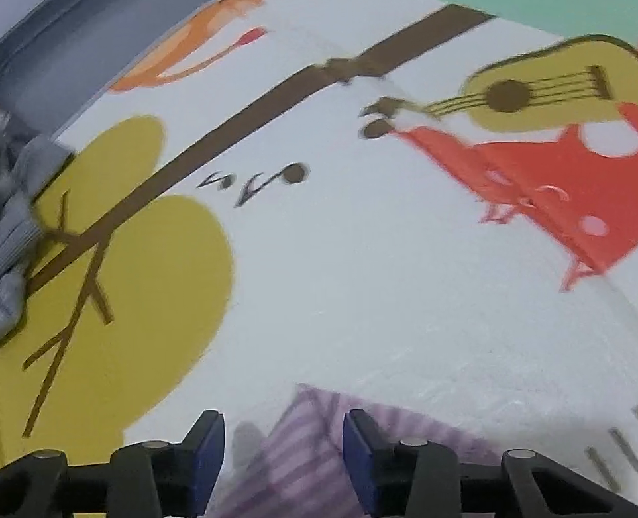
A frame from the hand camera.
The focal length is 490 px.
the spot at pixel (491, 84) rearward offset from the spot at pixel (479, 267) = 6.1 cm.
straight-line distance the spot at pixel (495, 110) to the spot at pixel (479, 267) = 10.0 cm.
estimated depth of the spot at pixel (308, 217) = 22.1 cm.
